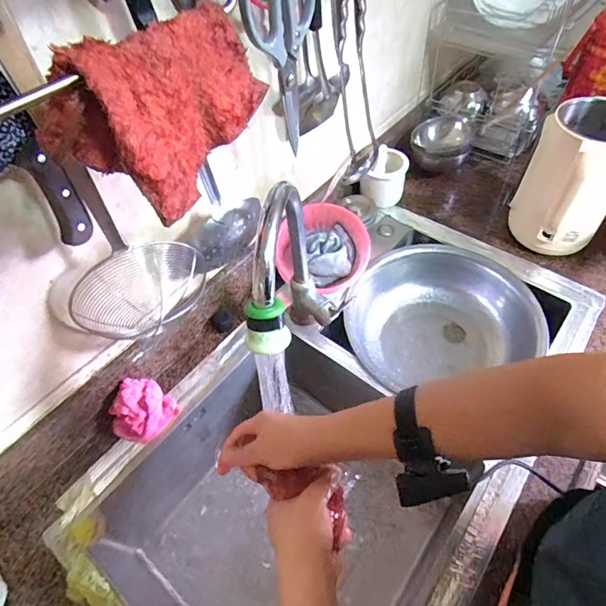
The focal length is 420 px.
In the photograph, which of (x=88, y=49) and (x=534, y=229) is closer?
(x=88, y=49)

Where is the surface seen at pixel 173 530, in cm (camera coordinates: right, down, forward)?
(-23.2, 40.9, 78.5)

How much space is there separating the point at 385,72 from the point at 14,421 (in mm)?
966

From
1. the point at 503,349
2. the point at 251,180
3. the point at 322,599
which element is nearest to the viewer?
the point at 322,599

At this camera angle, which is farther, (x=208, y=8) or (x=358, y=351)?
(x=358, y=351)

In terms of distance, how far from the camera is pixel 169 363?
72.3 centimetres

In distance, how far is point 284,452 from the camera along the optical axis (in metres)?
0.455

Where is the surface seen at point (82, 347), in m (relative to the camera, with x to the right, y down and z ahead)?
(-0.302, 0.061, 0.597)

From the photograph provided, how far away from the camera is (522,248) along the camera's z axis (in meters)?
0.832

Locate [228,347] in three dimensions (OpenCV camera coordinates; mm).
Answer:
(-128, 75, 737)

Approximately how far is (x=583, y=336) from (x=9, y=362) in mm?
862

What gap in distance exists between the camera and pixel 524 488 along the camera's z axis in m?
0.567

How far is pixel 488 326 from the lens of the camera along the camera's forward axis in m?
0.815

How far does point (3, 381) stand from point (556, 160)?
0.855 metres

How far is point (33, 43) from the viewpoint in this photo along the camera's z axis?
378mm

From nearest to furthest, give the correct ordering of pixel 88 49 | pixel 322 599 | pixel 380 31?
1. pixel 88 49
2. pixel 322 599
3. pixel 380 31

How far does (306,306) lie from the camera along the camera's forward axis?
713 millimetres

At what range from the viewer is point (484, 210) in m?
0.952

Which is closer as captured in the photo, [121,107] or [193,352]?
[121,107]

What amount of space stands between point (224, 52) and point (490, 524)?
622 mm

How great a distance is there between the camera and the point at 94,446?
661 millimetres

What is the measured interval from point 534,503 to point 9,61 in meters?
0.738

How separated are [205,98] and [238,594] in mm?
752
